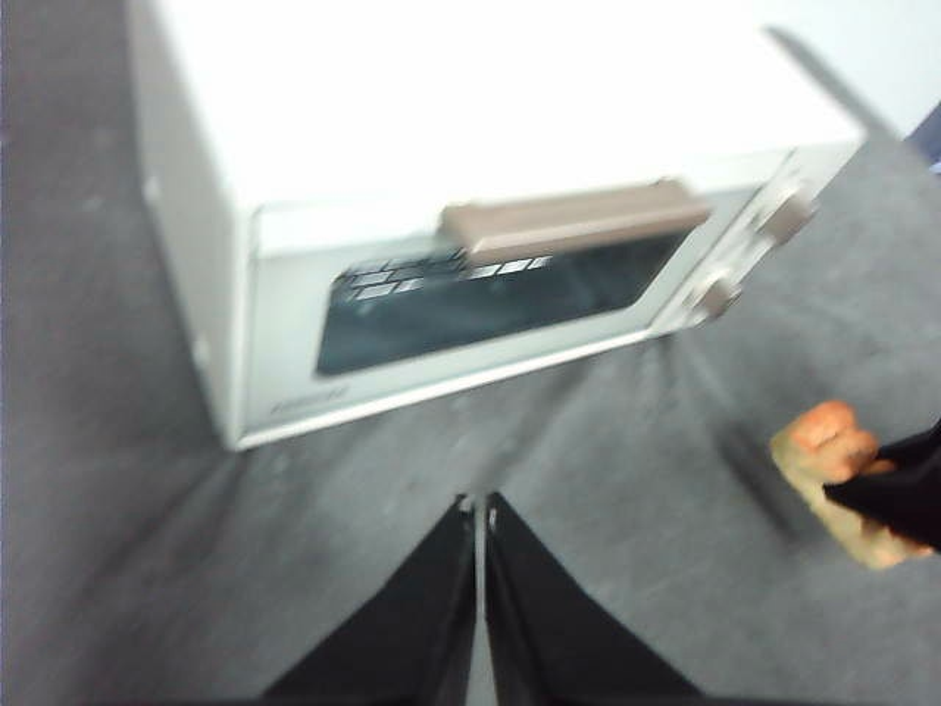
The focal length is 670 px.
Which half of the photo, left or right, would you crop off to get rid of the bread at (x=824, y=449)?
right
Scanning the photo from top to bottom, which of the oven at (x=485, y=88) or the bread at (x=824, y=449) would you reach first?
the oven
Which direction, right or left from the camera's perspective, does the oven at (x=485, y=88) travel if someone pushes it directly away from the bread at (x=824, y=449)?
left
